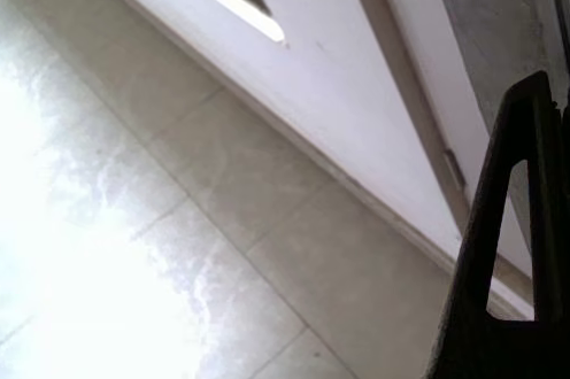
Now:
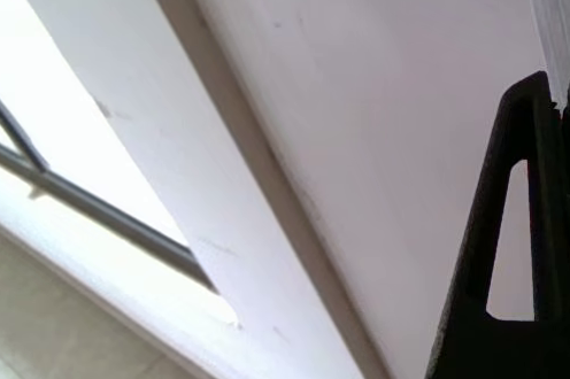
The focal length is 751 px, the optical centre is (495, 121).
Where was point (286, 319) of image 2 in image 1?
[329, 33]
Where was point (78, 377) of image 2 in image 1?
[146, 98]
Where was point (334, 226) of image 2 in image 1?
out of view
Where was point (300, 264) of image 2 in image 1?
out of view
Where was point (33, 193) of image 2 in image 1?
out of view
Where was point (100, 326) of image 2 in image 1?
[167, 55]
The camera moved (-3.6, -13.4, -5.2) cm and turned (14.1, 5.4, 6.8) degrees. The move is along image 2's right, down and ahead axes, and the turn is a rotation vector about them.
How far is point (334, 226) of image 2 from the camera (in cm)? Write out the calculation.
Same point in image 1: out of view, so can't triangulate
Depth ≈ 95.8 cm
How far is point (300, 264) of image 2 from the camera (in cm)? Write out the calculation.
Same point in image 1: out of view, so can't triangulate
Depth ≈ 102.6 cm
